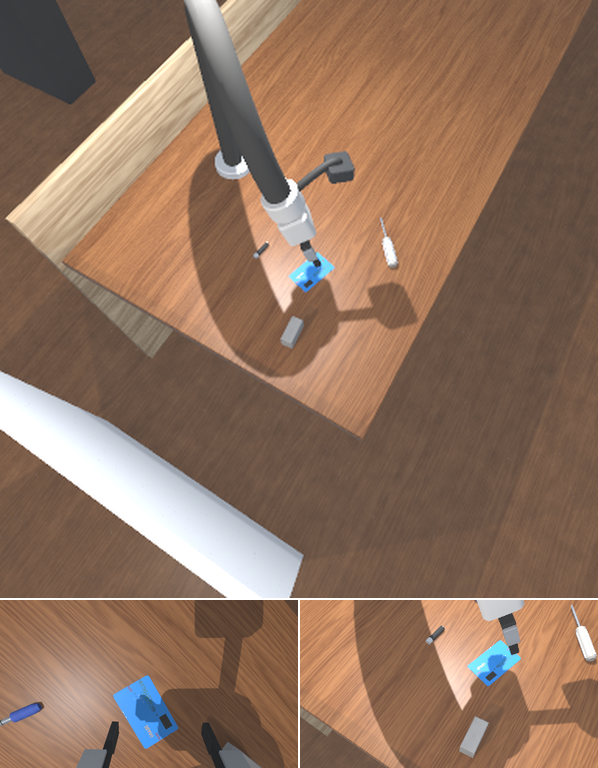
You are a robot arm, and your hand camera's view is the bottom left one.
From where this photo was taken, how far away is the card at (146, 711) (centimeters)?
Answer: 27cm or so.
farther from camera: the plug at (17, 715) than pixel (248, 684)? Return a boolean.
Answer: false
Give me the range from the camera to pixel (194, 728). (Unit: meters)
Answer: 0.28m or so.
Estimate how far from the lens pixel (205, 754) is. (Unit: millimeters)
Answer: Its depth is about 280mm.
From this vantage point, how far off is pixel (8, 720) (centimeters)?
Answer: I'd estimate 24cm.
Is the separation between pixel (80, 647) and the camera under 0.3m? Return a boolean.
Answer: true
